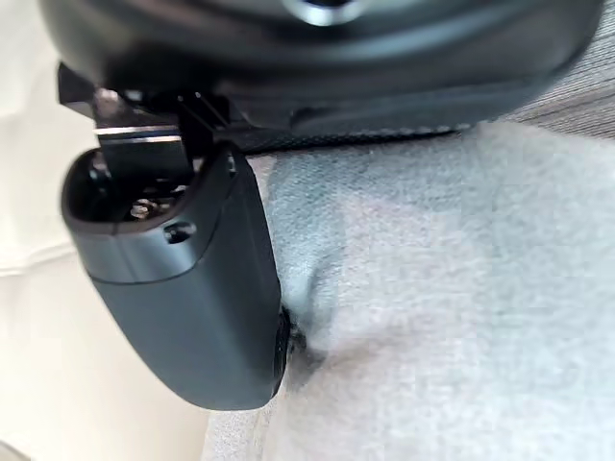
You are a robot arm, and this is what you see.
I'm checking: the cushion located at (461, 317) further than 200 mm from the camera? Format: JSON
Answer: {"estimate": false}
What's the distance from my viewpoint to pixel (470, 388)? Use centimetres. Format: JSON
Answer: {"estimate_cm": 6.3}
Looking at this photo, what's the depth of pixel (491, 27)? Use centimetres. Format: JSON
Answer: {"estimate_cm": 3.8}
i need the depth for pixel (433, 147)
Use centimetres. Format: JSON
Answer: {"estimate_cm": 8.1}
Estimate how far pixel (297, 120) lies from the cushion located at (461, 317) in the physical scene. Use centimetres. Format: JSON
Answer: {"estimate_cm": 6.0}
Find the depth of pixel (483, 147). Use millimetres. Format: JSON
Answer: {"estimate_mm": 79}
